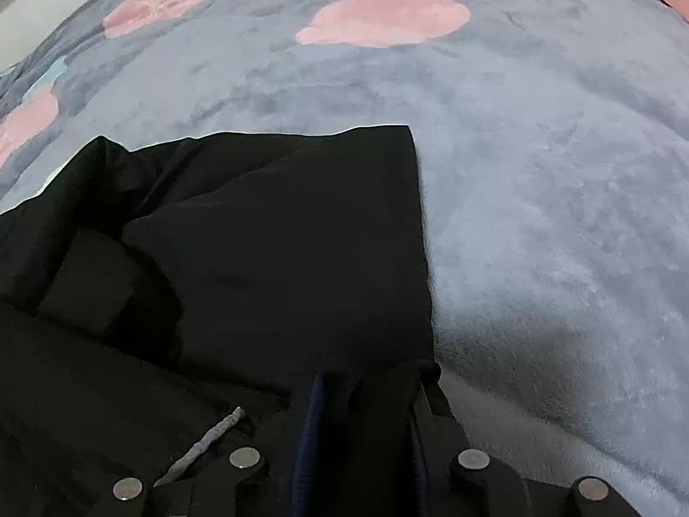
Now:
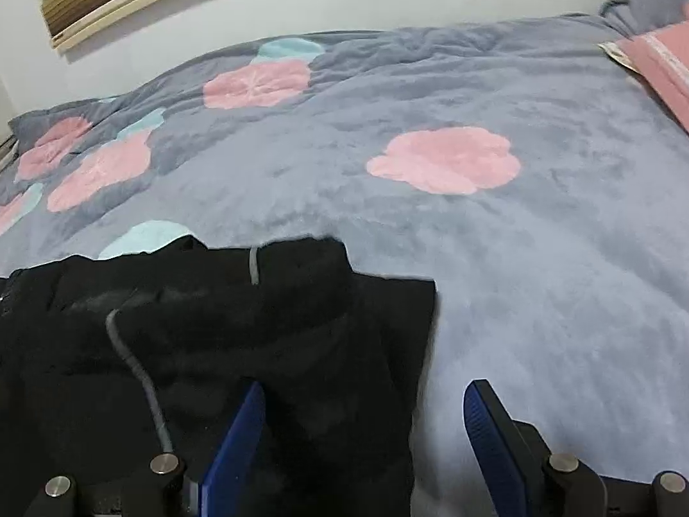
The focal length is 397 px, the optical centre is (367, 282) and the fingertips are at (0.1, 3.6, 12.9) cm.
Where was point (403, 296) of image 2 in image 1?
[371, 148]
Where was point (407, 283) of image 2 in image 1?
[375, 132]
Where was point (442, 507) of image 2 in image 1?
[479, 388]
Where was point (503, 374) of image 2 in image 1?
[516, 217]
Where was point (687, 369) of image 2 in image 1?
out of view
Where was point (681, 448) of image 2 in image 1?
out of view
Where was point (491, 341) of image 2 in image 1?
[489, 184]
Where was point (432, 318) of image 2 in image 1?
[412, 170]
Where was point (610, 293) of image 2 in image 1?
[605, 123]
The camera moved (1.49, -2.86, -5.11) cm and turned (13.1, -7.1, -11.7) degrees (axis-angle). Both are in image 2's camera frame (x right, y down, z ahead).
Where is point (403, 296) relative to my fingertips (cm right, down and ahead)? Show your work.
In image 1: (371, 148)
Lens distortion: too large to triangulate
Depth: about 26.1 cm
Right of the camera = (x - centre x) * depth / focal length = (403 - 367) * 26.1 / 397 = 2.4 cm
Down from the camera = (y - centre y) * depth / focal length = (296 - 282) * 26.1 / 397 = 0.9 cm
From the fingertips = (right, down, depth) - fingertips = (2.4, 0.9, 26.1) - (0.1, 3.6, 12.9) = (2.3, -2.7, 13.2) cm
Between the fingers? no
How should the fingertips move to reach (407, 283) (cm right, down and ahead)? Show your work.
In image 1: (375, 132)
Lens distortion: too large to triangulate
Depth: about 27.1 cm
Right of the camera = (x - centre x) * depth / focal length = (407 - 367) * 27.1 / 397 = 2.7 cm
Down from the camera = (y - centre y) * depth / focal length = (283 - 282) * 27.1 / 397 = 0.1 cm
From the fingertips = (right, down, depth) - fingertips = (2.7, 0.1, 27.1) - (0.1, 3.6, 12.9) = (2.6, -3.5, 14.2) cm
Between the fingers? no
